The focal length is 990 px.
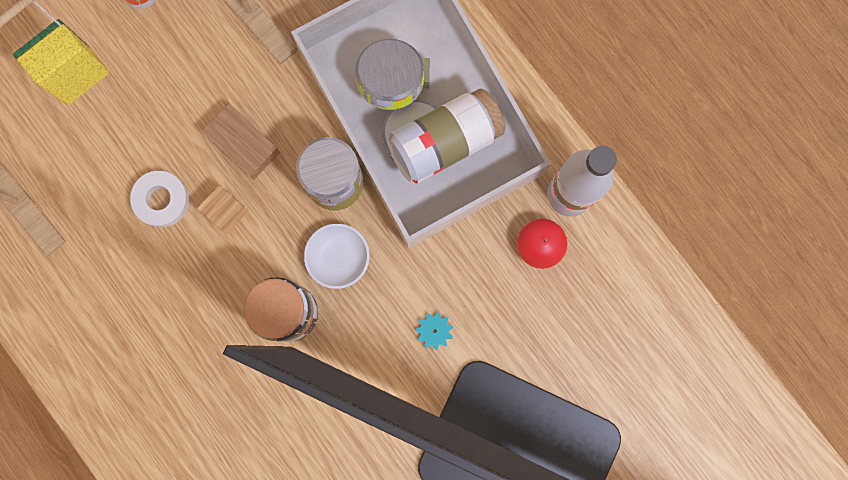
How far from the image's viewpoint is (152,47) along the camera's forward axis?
1.30 metres

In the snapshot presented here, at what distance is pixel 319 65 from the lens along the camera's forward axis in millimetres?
1293

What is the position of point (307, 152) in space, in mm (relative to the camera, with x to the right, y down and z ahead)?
(-138, -104, 1172)

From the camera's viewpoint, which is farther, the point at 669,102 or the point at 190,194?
the point at 669,102

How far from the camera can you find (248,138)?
49.32 inches

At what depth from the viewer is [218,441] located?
1242 mm

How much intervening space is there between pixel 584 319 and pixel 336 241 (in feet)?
1.09

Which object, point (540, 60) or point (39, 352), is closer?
point (39, 352)

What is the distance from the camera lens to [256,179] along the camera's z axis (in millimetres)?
1279

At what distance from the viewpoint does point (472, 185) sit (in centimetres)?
127.6

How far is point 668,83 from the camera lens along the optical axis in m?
2.13

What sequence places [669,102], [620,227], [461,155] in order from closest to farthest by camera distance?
[461,155] < [620,227] < [669,102]

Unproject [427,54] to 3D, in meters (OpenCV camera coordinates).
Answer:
(0.005, -0.243, 1.295)

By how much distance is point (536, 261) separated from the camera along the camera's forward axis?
4.006 ft

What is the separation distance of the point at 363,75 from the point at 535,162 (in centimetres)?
24.5

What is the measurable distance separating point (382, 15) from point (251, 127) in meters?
0.23

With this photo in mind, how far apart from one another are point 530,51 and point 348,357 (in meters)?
1.09
